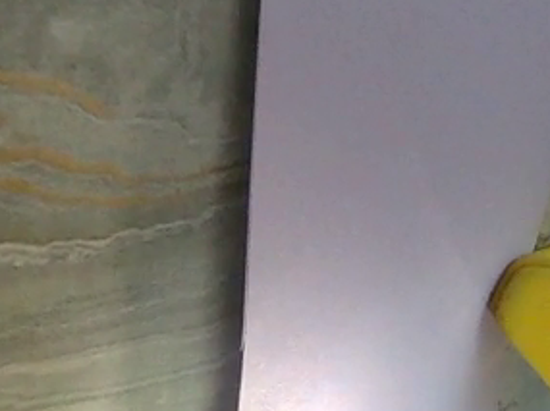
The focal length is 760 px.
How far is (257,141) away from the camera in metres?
0.105

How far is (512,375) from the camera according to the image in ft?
0.685

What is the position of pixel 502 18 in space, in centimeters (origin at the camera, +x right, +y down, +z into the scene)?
(4.1, -3.4, 13.8)

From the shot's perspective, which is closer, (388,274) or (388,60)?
(388,60)

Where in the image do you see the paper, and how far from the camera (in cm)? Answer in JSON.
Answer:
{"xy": [452, 78], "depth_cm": 13.3}

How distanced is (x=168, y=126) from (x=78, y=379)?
0.115ft

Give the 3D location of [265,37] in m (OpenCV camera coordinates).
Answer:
(-0.001, -0.022, 0.099)

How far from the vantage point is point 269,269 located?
11.8cm

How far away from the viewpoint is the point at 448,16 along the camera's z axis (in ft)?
0.412

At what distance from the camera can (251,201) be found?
0.357 feet

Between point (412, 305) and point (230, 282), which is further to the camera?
point (412, 305)

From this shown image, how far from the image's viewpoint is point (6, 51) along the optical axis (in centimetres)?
7.5

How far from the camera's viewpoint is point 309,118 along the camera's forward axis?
11.1cm

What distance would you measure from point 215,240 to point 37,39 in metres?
0.040

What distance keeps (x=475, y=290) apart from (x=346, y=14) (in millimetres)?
86

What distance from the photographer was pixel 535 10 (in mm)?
145

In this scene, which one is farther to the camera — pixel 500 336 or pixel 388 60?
pixel 500 336

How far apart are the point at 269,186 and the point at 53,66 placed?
0.132 ft
